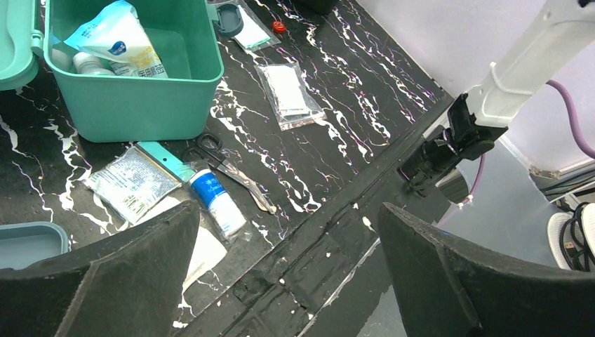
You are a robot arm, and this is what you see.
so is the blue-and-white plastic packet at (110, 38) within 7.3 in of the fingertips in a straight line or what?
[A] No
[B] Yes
A
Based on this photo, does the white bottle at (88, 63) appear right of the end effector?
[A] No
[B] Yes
A
